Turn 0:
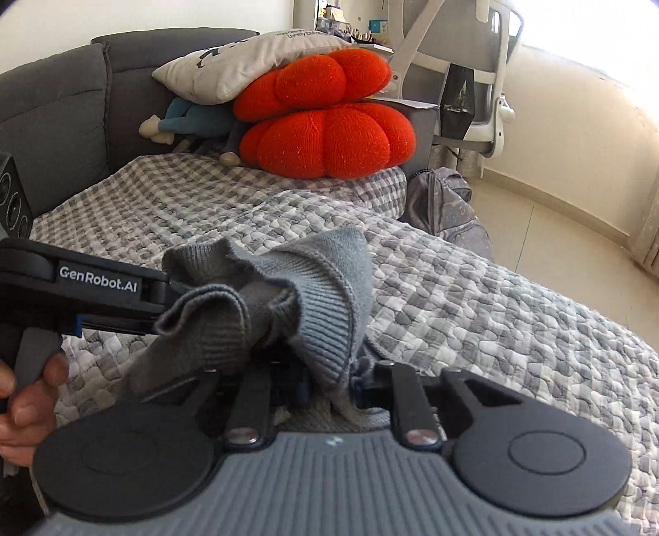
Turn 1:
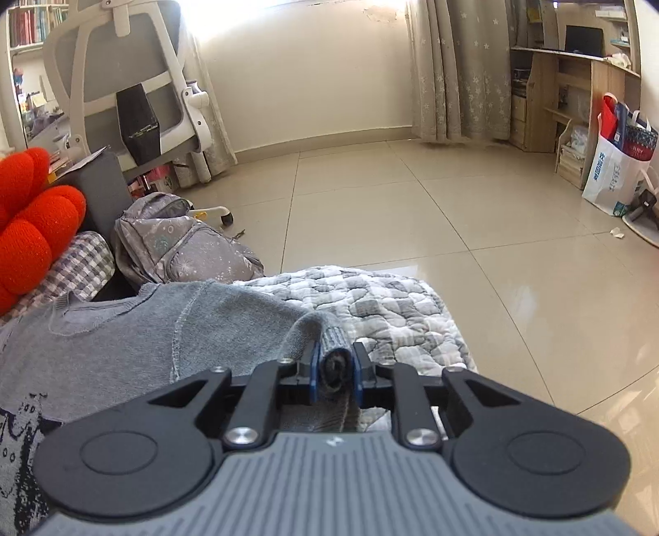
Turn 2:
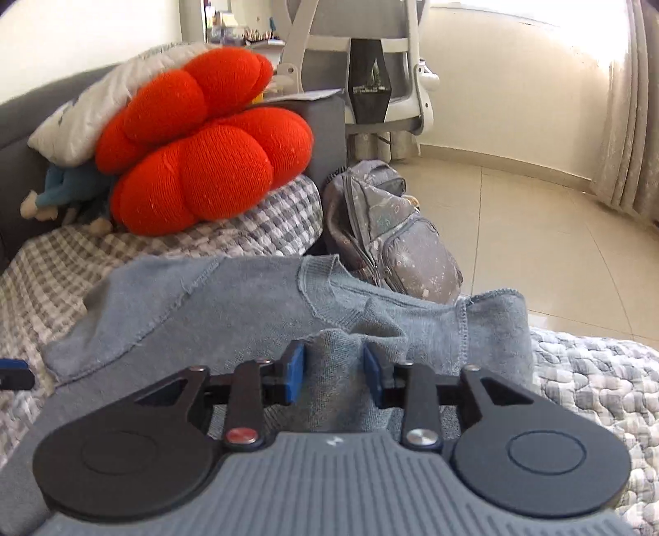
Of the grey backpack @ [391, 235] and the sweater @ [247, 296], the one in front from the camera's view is the sweater.
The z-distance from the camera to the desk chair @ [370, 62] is 69.1 centimeters.
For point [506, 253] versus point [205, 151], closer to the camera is point [205, 151].
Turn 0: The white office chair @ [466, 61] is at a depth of 74.3 centimeters.
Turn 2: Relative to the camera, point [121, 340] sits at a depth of 21.6 centimeters.
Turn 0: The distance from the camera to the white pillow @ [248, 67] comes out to 48.3 centimeters.
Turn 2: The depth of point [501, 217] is 119.5 centimeters.
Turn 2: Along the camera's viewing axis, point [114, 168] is 39.1 centimeters out.
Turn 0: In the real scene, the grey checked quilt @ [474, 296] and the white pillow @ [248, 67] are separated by 56.1 centimeters, point to point.
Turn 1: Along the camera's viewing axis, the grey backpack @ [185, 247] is 70.2 centimeters out.
